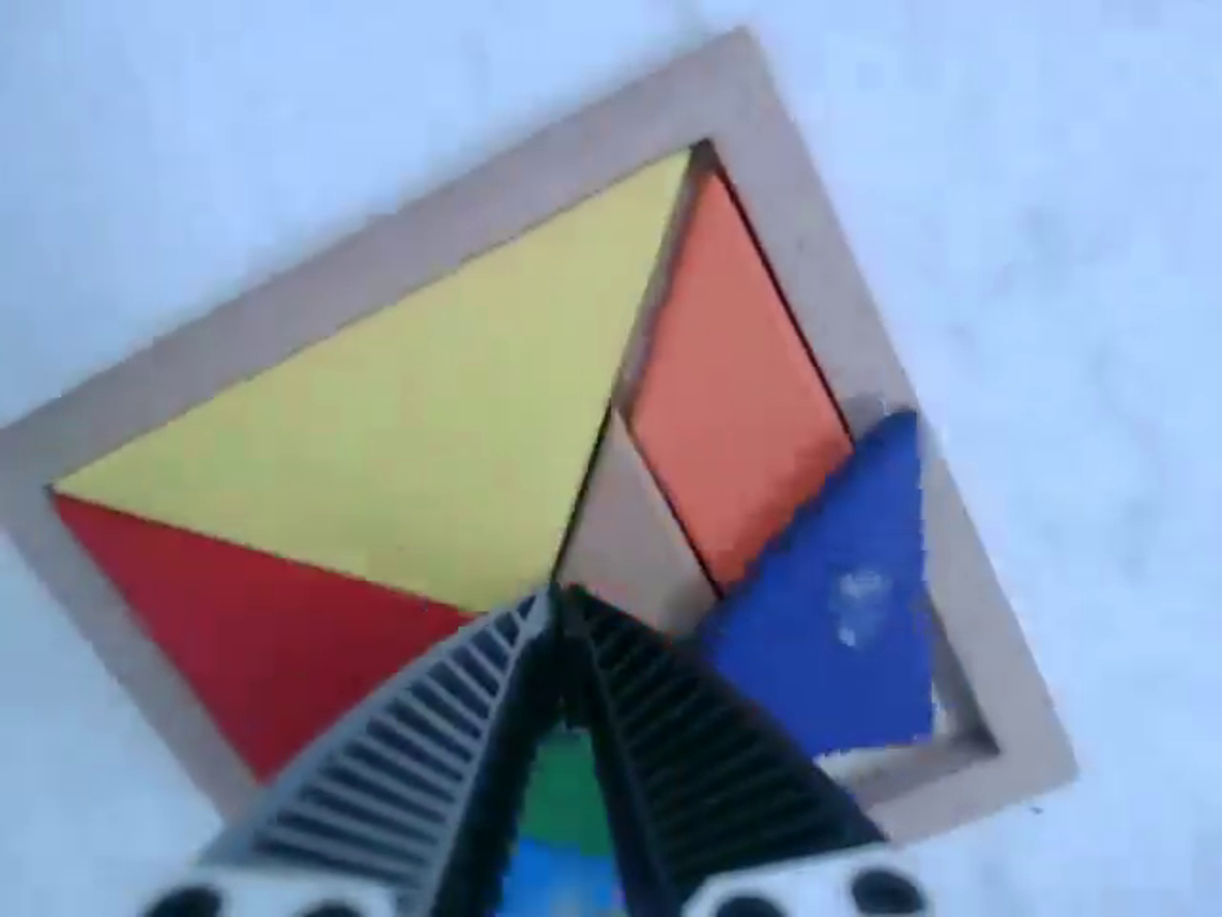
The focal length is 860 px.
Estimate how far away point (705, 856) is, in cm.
8.0
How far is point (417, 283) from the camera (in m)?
0.11
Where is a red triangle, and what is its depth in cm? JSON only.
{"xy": [277, 640], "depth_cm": 12.4}
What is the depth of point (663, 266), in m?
0.11
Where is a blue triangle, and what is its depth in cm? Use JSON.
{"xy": [821, 635], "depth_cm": 11.7}
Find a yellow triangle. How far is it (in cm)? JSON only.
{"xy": [409, 453], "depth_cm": 11.5}
